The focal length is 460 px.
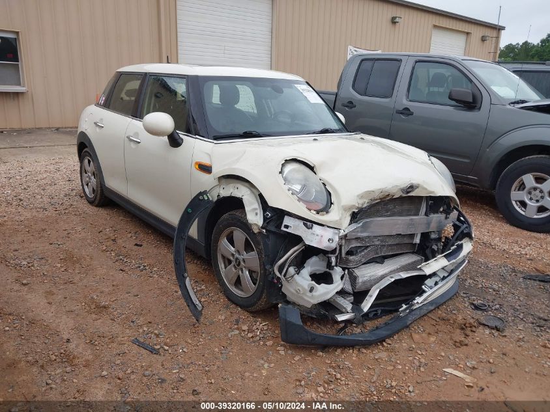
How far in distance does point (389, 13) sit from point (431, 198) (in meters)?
15.4

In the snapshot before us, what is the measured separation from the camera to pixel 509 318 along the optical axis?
11.0ft

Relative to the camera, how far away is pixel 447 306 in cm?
348

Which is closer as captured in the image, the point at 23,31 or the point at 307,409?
the point at 307,409

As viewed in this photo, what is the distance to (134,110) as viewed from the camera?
180 inches

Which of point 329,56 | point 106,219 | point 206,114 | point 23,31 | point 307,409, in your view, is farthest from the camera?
point 329,56

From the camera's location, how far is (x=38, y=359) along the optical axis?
8.97ft

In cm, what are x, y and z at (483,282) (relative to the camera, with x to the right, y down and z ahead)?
(179, 66, 390)

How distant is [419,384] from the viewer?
2.62 metres

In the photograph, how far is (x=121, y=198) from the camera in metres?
4.79

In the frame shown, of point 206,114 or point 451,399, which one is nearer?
point 451,399

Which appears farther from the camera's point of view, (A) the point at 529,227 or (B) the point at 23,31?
(B) the point at 23,31

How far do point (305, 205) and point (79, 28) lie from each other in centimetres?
997

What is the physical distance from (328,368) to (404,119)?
4.35m

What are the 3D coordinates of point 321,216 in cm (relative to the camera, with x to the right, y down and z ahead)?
(28, 6, 272)

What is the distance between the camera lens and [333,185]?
113 inches

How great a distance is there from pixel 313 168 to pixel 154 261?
191cm

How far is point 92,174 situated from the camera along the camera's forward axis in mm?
5427

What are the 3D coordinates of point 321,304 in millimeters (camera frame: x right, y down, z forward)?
(303, 640, 2969)

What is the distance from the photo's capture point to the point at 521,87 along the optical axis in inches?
242

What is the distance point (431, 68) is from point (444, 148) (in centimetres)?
117

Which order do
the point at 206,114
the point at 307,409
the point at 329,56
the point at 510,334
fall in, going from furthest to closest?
the point at 329,56
the point at 206,114
the point at 510,334
the point at 307,409

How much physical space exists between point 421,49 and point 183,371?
18340 mm
